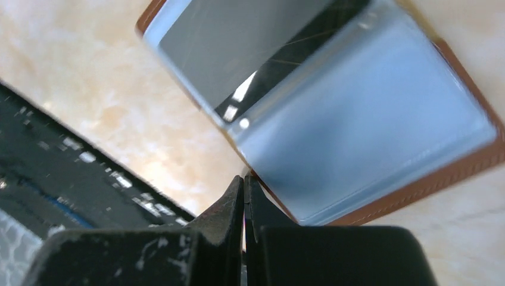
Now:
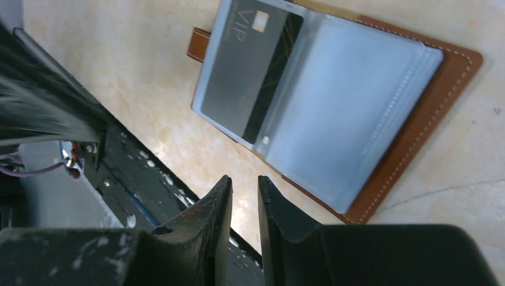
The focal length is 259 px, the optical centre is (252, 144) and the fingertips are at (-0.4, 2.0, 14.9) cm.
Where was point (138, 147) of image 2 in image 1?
[59, 132]
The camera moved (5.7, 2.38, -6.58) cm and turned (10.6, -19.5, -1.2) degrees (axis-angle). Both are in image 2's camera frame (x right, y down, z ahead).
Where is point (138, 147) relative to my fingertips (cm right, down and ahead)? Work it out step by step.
In image 1: (59, 132)
Lens distortion: small
Corrected for the turn = (59, 132) rotated by (-10.6, 19.5, 1.2) degrees = (171, 176)
Disparity in x = 171 - 138 = 33 px
Pixels from centre = 171 - 252 = -81 px
Depth = (focal length * move right - pixels from centre * move ahead) / disparity = (259 * 5.7 - (-81) * (-6.58)) / 33 = (1476.3 - 532.98) / 33 = 943.32 / 33 = 28.6 cm
Right of the camera ≈ -12.8 cm
Down from the camera ≈ 0.3 cm
From the fingertips = (right, down, depth) - fingertips = (-12.8, 0.3, 28.6) - (-0.4, 2.0, 14.9) = (-12.4, -1.7, 13.7) cm
Would closing now pinch that exact spot? no
